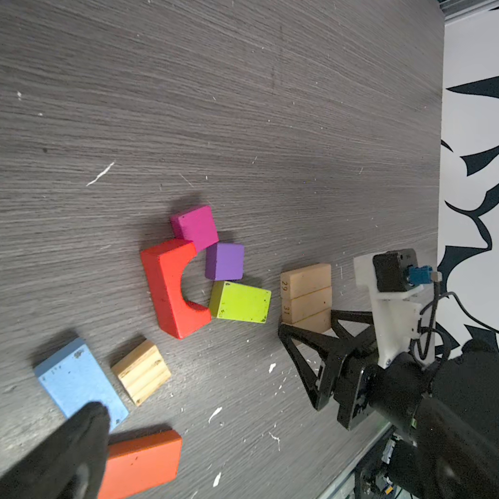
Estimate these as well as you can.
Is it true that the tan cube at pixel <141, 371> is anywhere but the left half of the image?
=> No.
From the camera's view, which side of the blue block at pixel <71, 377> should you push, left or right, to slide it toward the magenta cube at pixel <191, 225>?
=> Left.
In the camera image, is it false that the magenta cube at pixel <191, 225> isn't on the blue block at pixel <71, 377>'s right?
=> Yes.
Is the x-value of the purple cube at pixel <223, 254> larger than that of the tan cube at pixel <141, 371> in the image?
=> Yes.
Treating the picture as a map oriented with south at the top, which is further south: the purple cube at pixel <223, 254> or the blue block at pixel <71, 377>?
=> The purple cube.
